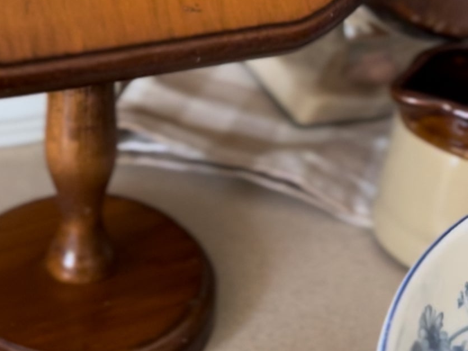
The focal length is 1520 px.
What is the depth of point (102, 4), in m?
0.598
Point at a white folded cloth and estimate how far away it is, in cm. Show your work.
Position in the image: (250, 140)
Edges: (118, 102), (377, 176)
Size in the image = √((377 - 118)² + (176 - 102)²) = 269 px
Real size ≈ 15.1 cm
Depth = focal length × real size / size in the image = 1520 × 15.1 / 269 = 85.3 cm
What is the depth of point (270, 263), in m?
0.787
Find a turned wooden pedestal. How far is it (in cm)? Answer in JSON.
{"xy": [78, 279], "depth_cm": 73.6}
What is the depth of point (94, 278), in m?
0.738
